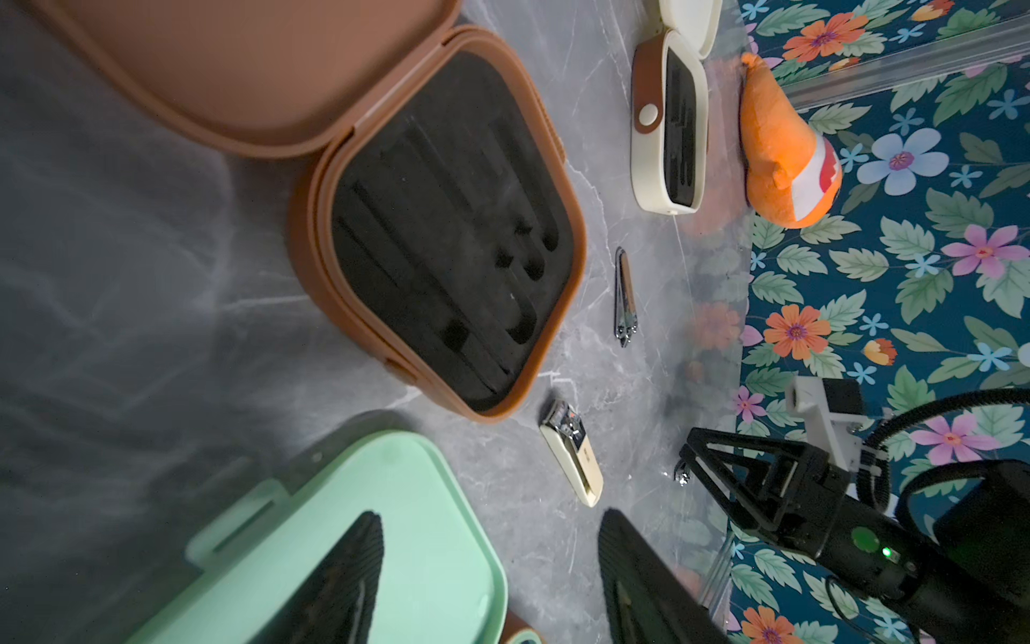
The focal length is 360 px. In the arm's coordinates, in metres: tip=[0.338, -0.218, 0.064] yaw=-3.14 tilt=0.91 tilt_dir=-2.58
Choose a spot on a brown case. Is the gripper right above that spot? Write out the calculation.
Brown case: at (222, 66)
Where the gripper would land: (401, 474)
Error right in the image ≈ -0.052 m
Error up in the image ≈ 0.100 m
Image right, in the arm's axes = (cos(yaw), sin(yaw)) = (cos(-3.14), sin(-3.14)) = (-1.000, -0.002)
Image up, in the arm's axes = (-sin(yaw), cos(yaw)) = (0.002, -1.000)
Move = error right × image right + error up × image up = -0.052 × (-1.000, -0.002) + 0.100 × (0.002, -1.000) = (0.052, -0.100) m
Goal = tip + move = (0.338, -0.218) + (0.052, -0.100) = (0.390, -0.318) m
Length of the move = √(0.052² + (-0.100)²) = 0.113 m
Lined up (within 0.02 m)? 0.113 ≥ 0.02, so no
